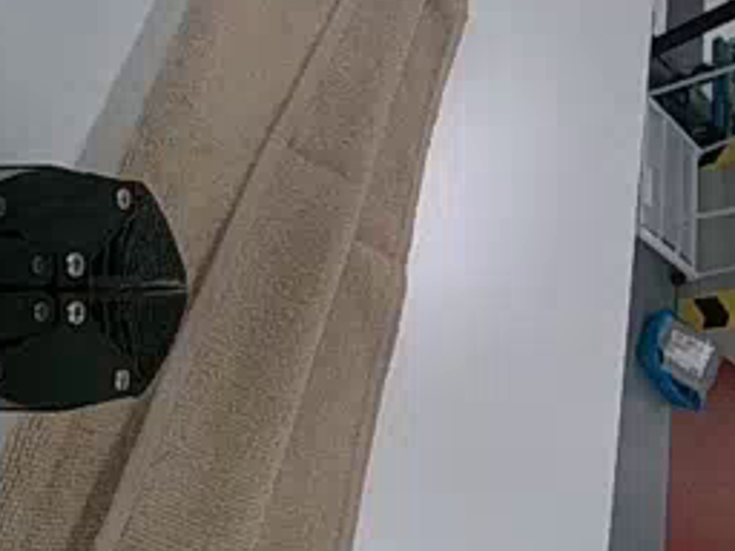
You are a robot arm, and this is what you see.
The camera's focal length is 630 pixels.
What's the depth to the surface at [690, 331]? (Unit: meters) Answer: Roughly 1.986 m.
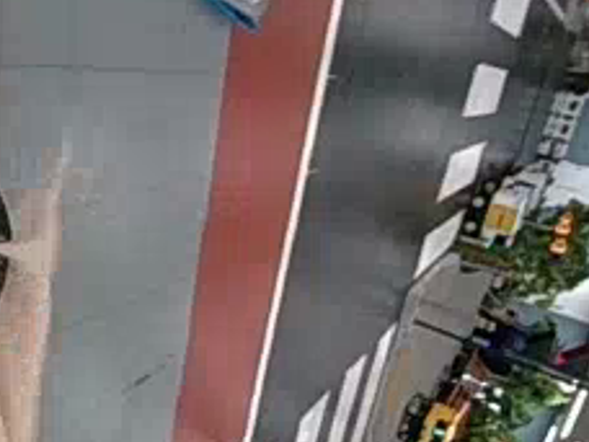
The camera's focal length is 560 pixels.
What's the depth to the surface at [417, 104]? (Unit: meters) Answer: Roughly 4.648 m.
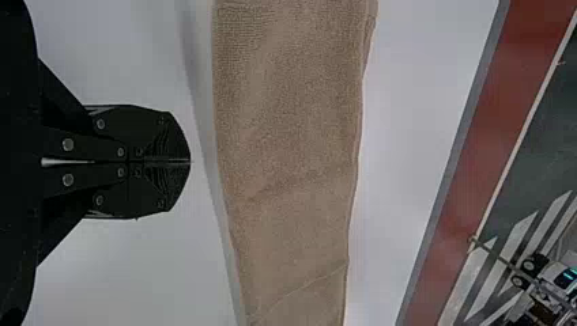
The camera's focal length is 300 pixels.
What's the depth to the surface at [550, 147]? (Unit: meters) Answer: Roughly 3.090 m.
